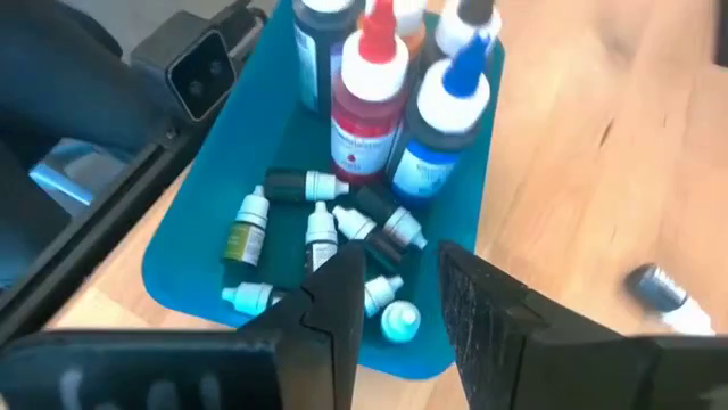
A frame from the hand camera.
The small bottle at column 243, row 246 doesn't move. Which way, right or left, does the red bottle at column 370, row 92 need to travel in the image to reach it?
Left.
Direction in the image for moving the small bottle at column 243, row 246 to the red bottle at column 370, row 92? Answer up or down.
Up.
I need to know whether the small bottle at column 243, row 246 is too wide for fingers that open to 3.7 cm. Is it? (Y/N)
N.
